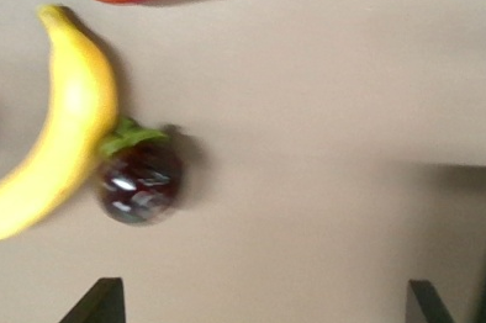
For alignment with the banana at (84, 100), the direction of travel is left.
The separation between the fingertips and the dark purple fruit measures 175 mm.
Projected onto the approach axis, the distance from the fingertips to the banana comes to 159 mm.
